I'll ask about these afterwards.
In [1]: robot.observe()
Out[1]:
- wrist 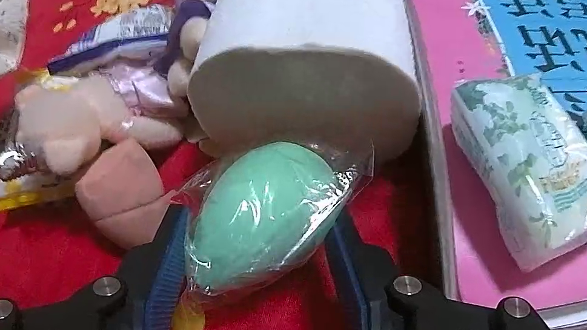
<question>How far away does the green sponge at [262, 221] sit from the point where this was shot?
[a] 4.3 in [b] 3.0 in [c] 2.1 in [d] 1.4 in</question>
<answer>a</answer>
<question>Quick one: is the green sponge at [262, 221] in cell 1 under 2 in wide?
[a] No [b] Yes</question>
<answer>b</answer>
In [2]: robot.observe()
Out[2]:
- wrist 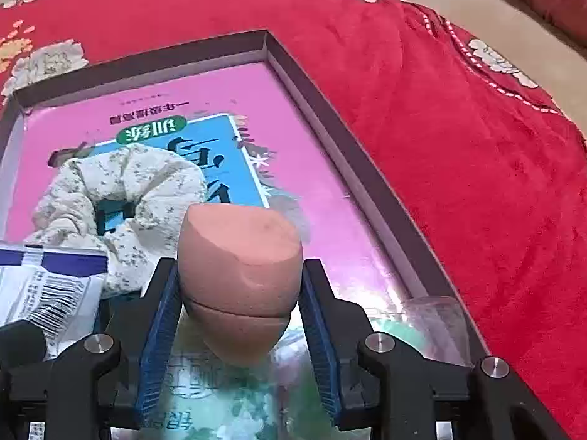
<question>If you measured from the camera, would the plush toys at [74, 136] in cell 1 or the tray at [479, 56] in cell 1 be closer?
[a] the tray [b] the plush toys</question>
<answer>b</answer>
